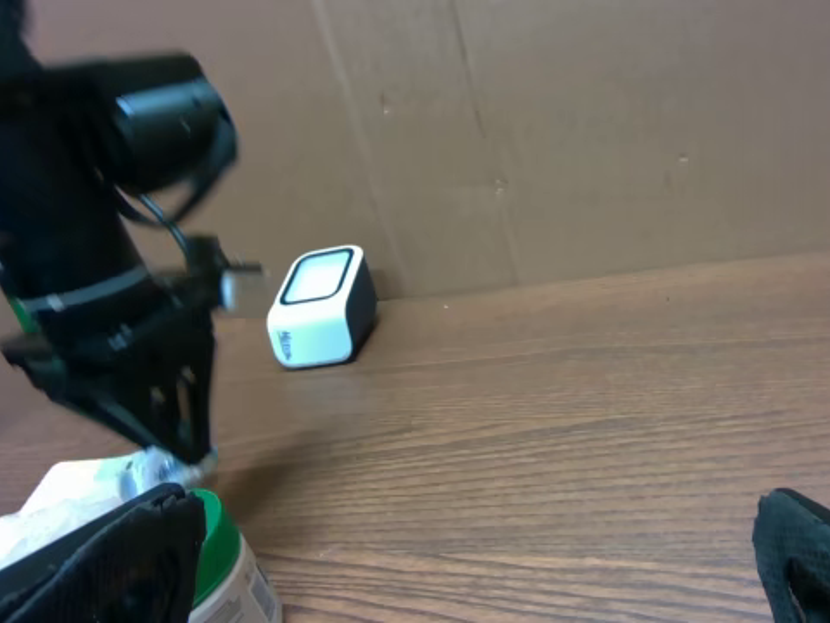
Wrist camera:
Operator: Hand placement for shoving the barcode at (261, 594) away from the gripper: left or right side of it, from the camera's view?
Robot: right
Operator: Which side of the image is free of the green lid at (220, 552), left or right?
Robot: right
